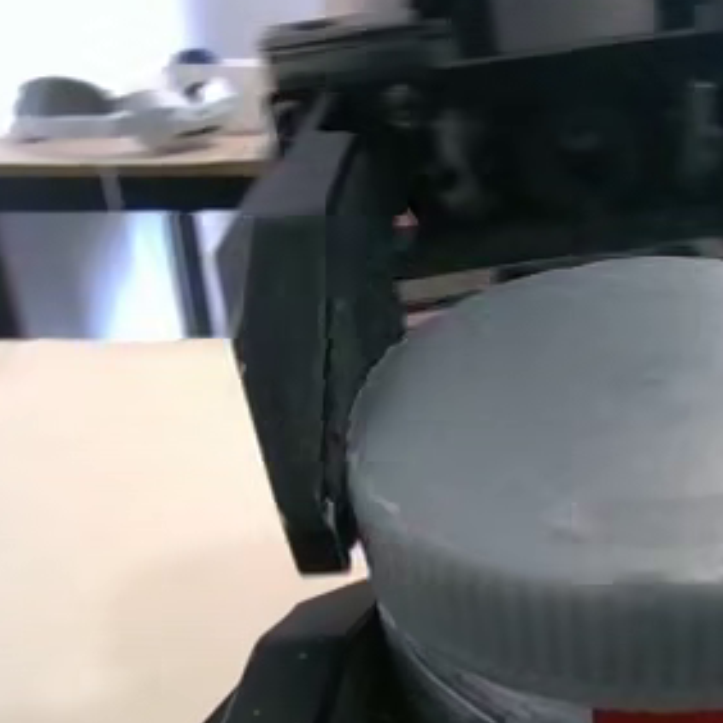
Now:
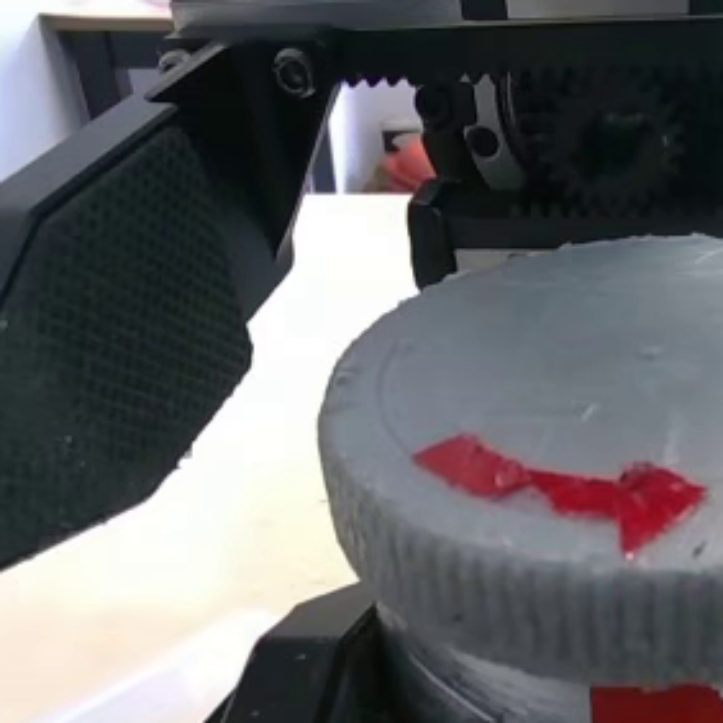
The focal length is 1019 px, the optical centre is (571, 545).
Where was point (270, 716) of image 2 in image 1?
on the gripper
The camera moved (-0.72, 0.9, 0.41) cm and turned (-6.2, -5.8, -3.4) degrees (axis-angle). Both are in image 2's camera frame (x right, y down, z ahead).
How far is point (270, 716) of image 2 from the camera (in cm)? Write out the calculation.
In image 1: it moves with the camera, so can't triangulate
Depth ≈ 7.1 cm
